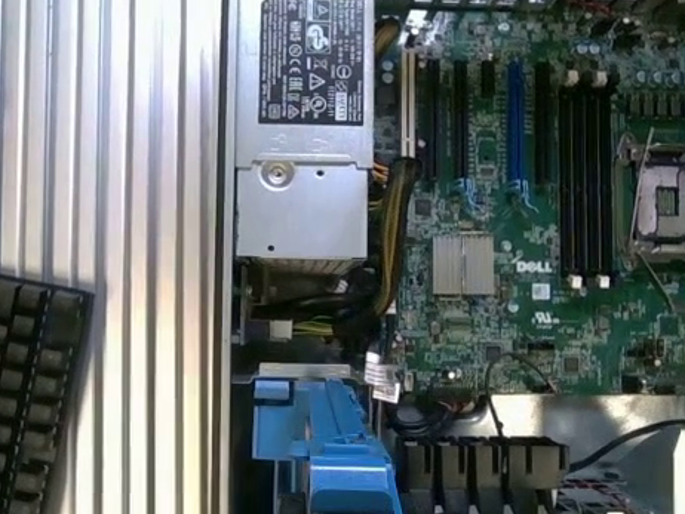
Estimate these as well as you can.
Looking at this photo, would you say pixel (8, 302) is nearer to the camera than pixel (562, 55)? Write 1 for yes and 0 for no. 1
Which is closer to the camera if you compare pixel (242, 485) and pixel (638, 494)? Pixel (242, 485) sits closer.
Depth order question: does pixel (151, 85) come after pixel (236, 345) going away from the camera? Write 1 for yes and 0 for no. 1
